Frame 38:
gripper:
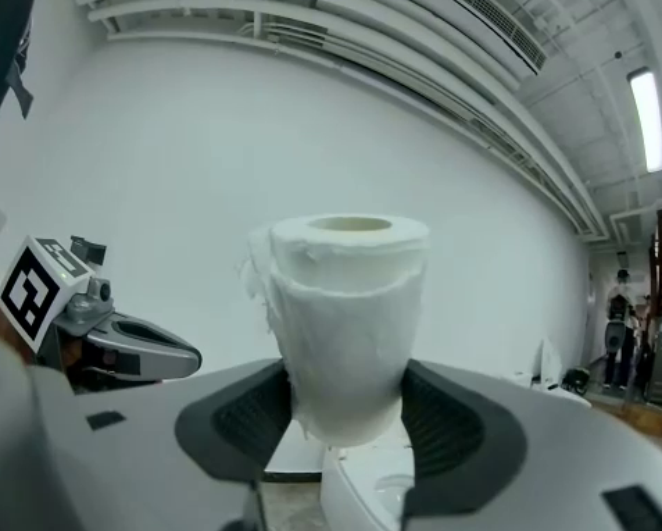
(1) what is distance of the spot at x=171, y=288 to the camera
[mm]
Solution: about 858 mm
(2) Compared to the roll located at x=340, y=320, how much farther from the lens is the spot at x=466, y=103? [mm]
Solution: about 1070 mm
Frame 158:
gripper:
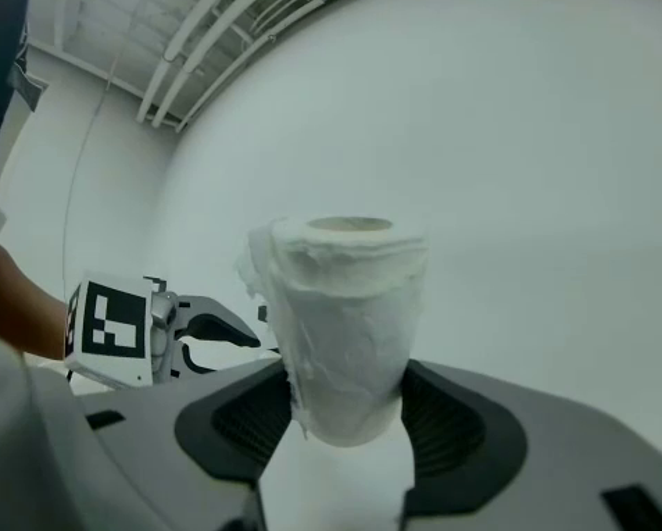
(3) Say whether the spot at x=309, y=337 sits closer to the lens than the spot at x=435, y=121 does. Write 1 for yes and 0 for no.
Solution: 1
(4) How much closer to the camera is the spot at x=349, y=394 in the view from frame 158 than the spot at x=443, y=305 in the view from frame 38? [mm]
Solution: 1145 mm
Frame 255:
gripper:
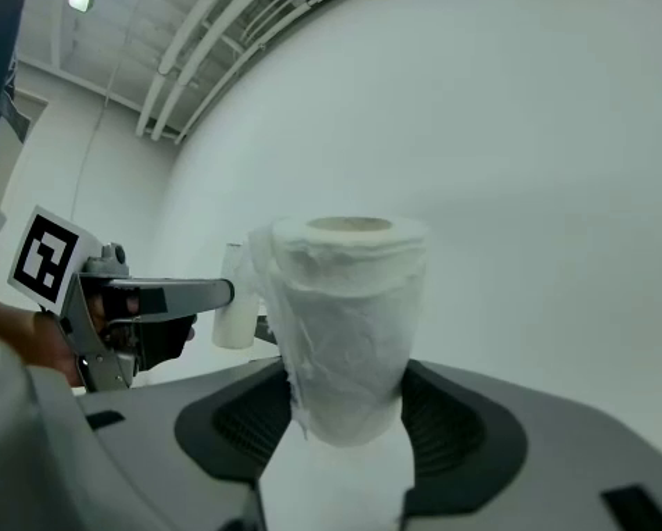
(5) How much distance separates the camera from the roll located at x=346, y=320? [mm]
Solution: about 68 mm
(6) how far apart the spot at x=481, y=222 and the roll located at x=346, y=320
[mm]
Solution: about 239 mm
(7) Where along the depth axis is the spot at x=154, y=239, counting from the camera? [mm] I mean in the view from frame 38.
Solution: about 848 mm
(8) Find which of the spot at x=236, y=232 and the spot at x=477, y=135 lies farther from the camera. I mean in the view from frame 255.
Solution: the spot at x=236, y=232
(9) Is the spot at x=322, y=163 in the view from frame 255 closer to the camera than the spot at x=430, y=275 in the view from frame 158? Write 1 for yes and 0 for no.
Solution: 0
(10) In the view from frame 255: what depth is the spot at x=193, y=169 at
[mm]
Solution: about 1113 mm
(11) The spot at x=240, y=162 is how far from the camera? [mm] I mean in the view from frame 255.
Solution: about 648 mm
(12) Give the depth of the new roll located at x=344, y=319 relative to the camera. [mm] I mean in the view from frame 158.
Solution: about 70 mm
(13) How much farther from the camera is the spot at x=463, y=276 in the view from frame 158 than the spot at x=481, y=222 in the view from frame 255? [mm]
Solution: 35 mm
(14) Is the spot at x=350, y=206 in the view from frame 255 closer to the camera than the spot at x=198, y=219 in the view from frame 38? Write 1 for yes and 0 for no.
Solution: 1
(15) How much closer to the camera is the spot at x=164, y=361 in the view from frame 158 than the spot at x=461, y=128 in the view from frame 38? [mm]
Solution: 1112 mm
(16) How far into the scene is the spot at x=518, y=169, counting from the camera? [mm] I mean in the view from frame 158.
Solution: about 218 mm
